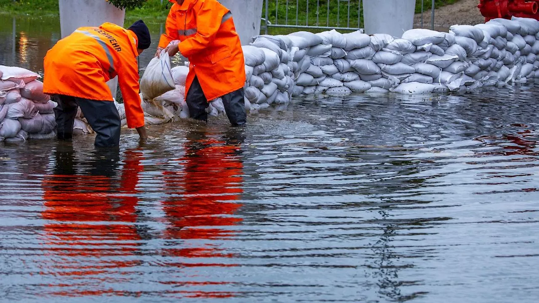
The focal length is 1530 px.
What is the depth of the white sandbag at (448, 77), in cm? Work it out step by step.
Endpoints: (434, 82), (462, 72)
Physical size ~ 35.2 cm
Size in the image = sqrt((462 - 434)**2 + (82 - 72)**2) = 30 px
Distance from the camera = focal length * physical size / size in the image = 1530 * 35.2 / 30 = 1795.2 cm
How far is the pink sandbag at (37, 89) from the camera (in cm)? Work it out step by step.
Endpoints: (21, 95), (49, 95)
Physical size ~ 18.8 cm
Size in the image = 49 - 21 = 28 px
Distance from the camera = focal length * physical size / size in the image = 1530 * 18.8 / 28 = 1027.3 cm
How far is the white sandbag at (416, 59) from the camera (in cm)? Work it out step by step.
Endpoints: (400, 60), (431, 54)
Physical size ~ 36.4 cm
Size in the image = sqrt((431 - 400)**2 + (60 - 54)**2) = 32 px
Distance from the camera = focal length * physical size / size in the image = 1530 * 36.4 / 32 = 1740.4 cm
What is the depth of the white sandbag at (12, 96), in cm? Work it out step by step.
Endpoints: (5, 96), (21, 96)
Physical size ~ 10.6 cm
Size in the image = 21 - 5 = 16 px
Distance from the camera = focal length * physical size / size in the image = 1530 * 10.6 / 16 = 1013.6 cm
